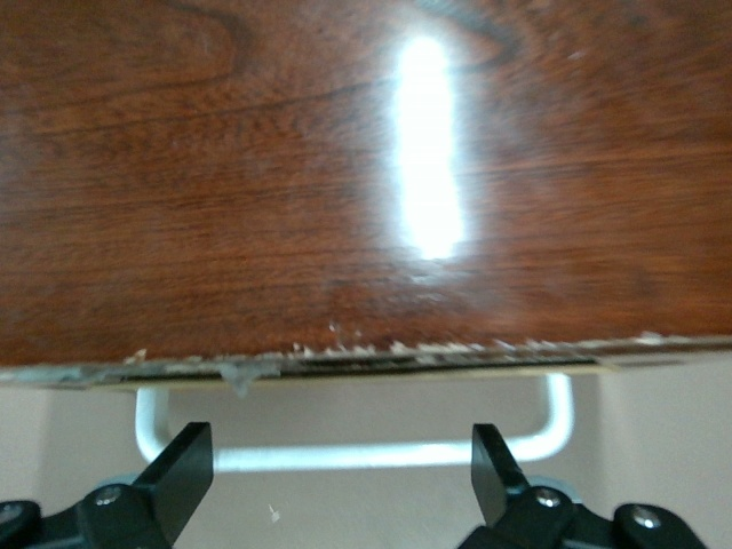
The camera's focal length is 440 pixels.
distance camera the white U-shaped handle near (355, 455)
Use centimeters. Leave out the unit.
17
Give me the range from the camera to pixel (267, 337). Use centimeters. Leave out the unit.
12
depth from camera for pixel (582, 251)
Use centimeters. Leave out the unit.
13
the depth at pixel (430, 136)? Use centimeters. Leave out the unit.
14
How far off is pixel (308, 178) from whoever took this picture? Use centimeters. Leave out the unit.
13
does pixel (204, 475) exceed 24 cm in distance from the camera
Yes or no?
No
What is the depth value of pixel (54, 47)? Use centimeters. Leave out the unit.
15
